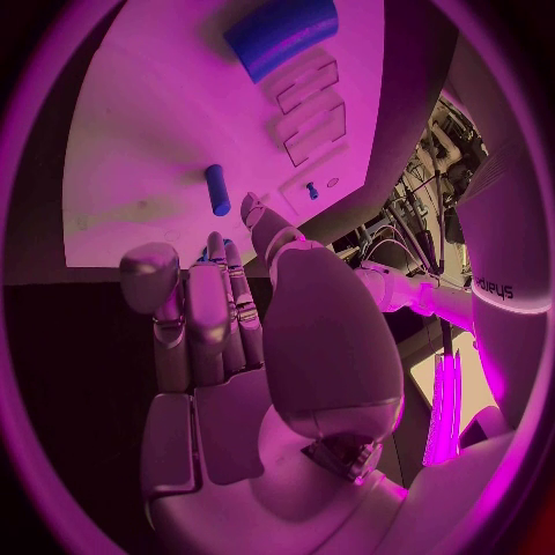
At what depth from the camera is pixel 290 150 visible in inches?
5.17

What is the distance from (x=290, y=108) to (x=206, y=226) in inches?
6.37

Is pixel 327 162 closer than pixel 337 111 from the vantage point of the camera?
No

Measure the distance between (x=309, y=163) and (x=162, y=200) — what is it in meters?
0.180

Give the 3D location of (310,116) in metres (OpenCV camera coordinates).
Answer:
(0.033, -0.114, 0.107)

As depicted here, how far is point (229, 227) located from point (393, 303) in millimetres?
448

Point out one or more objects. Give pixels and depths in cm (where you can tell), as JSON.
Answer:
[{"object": "board", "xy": [150, 128]}, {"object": "short blue peg", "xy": [217, 189], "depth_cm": 11.7}]

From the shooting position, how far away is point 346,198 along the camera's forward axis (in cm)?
33.3

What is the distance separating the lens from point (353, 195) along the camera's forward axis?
1.106 ft

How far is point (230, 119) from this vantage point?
0.099 metres

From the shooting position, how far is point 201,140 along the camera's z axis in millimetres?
100

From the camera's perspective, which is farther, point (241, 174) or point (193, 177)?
point (241, 174)

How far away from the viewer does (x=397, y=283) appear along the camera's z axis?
0.352 meters

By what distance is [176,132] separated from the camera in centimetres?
8.0

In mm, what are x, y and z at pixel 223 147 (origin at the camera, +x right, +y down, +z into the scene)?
(-45, -95, 118)

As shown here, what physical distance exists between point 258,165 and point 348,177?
18.6 centimetres

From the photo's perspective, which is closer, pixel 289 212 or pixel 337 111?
pixel 337 111

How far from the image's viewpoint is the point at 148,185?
100mm
